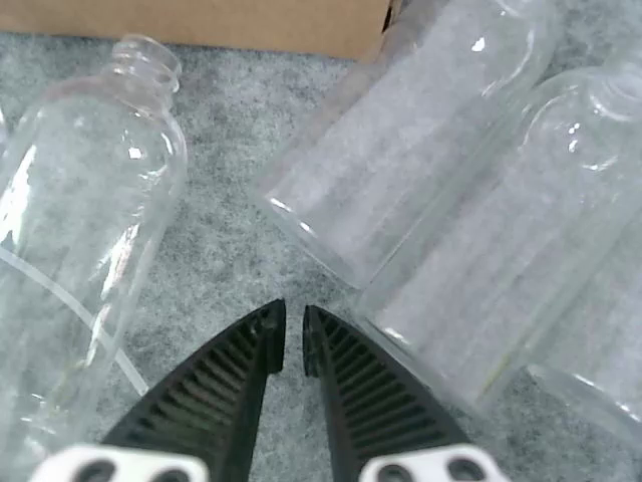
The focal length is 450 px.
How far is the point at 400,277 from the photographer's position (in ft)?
0.45

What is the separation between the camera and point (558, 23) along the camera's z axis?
15.5cm

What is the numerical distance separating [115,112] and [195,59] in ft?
0.10

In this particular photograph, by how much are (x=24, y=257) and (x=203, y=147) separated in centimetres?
6.3

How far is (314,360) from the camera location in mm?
114

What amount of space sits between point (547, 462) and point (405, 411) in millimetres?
72

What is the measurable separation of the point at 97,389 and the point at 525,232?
138 millimetres

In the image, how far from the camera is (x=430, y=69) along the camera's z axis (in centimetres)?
14.8

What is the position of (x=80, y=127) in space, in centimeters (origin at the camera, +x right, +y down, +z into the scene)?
(-7.9, -3.6, 14.4)

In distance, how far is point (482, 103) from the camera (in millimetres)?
146

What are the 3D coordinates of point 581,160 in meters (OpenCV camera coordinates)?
(0.080, -0.026, 0.144)

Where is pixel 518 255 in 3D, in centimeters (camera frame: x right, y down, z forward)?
(5.7, 0.4, 13.9)

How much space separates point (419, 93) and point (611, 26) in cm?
7.4

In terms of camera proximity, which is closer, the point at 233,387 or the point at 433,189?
the point at 233,387

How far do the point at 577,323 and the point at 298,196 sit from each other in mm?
94

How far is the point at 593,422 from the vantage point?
13.6cm

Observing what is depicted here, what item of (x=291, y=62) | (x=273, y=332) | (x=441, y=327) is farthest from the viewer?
(x=291, y=62)

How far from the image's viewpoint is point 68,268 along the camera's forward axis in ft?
0.45

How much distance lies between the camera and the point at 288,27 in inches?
5.33

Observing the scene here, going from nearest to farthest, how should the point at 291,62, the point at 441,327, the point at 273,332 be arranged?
the point at 273,332 → the point at 441,327 → the point at 291,62

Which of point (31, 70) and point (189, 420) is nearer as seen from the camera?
point (189, 420)

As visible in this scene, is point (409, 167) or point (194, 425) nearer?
point (194, 425)

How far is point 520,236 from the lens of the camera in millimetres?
140
